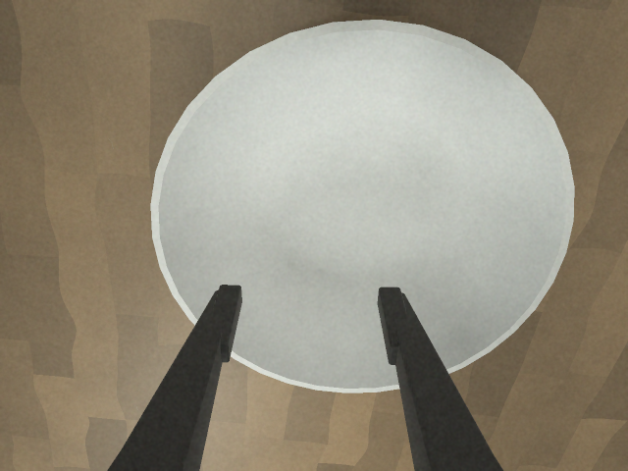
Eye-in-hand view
(1) The bowl at (363, 199): less than 7 inches from camera?
Solution: No
(2) Which is nearer to us in this shot, the spot at pixel (103, 70) or the spot at pixel (163, 341)?
Solution: The spot at pixel (103, 70)
(3) Which sits closer to the camera, the spot at pixel (345, 387) or the spot at pixel (284, 73), in this frame?
Solution: The spot at pixel (284, 73)
(4) the depth at the spot at pixel (213, 165) (inches)? Round it.
Solution: ~8 inches
(5) Checking: how far is the spot at pixel (313, 263) from my camera right now (inches)? Round it.
Solution: ~9 inches
